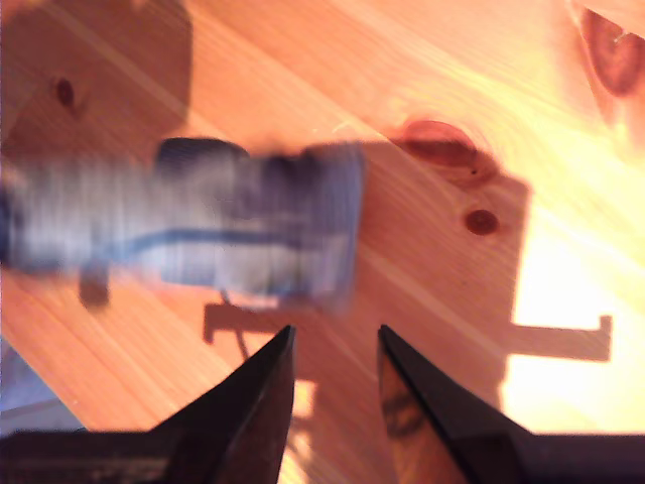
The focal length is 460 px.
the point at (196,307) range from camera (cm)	25
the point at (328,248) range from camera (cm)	22
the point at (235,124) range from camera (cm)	24
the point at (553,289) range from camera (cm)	20
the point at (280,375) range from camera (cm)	11
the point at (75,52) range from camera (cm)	28
